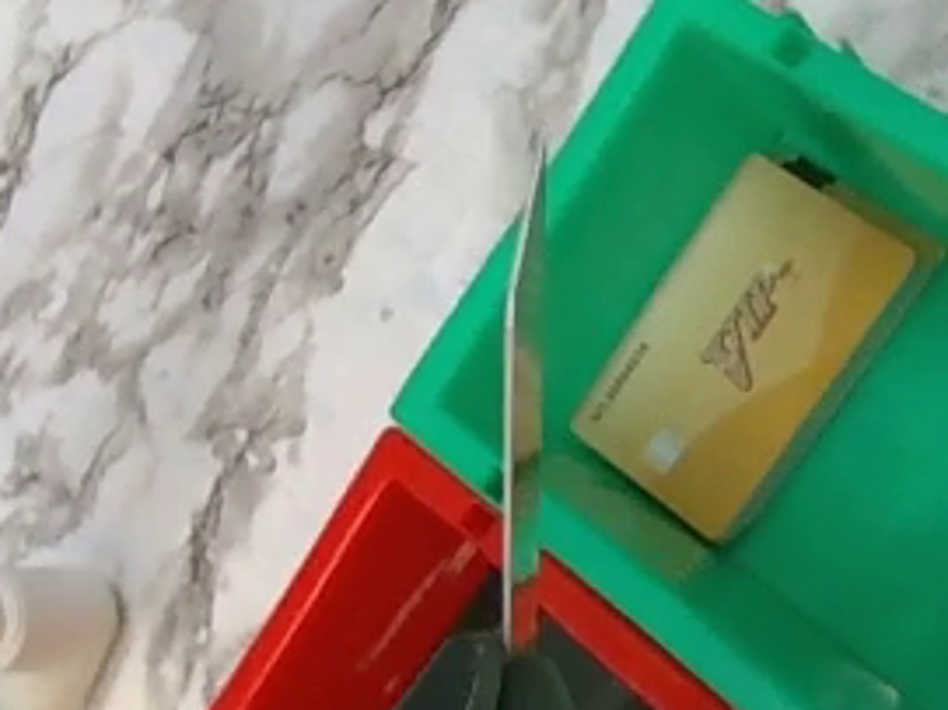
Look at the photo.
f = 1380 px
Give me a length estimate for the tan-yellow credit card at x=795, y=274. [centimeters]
Looks like 8.9 centimeters.
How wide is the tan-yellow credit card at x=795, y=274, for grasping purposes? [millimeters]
Just about 56 millimeters.
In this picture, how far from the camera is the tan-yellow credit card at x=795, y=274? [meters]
The tan-yellow credit card at x=795, y=274 sits about 0.341 meters away.
